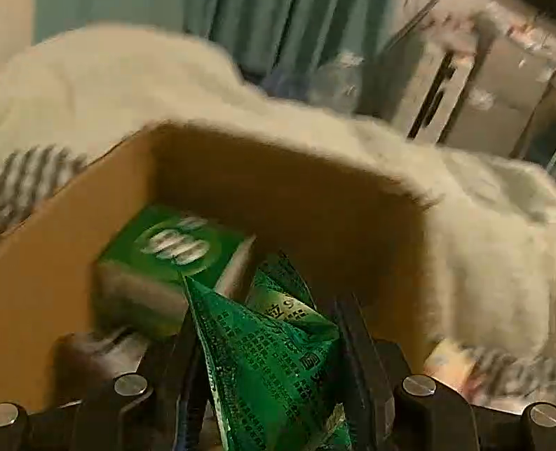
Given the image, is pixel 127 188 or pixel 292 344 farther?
pixel 127 188

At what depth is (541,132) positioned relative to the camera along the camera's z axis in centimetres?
192.6

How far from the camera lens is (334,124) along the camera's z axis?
0.734 meters

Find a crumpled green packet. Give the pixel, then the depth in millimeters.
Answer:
[275,388], 93 millimeters

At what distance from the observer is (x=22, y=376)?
226 mm

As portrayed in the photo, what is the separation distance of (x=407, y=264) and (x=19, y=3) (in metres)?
0.717

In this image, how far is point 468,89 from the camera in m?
1.799

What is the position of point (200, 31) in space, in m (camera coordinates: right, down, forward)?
(-0.393, -0.966, 1.982)

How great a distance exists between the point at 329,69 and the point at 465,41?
67.2cm

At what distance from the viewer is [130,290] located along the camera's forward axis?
11.52 inches

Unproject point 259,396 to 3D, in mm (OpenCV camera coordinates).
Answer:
(-4, 39, 92)

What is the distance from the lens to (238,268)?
311mm

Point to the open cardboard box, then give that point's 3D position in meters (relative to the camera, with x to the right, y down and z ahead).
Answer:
(21, 312), at (-0.153, 0.055, 0.222)

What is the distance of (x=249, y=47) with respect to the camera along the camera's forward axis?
217.9 cm

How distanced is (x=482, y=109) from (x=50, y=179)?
1970mm

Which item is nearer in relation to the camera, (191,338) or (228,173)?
(191,338)

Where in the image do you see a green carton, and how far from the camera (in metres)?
[170,262], 0.301 metres

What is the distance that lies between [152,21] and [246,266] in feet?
4.261

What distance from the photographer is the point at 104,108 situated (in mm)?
526

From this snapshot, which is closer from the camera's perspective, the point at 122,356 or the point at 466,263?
the point at 122,356
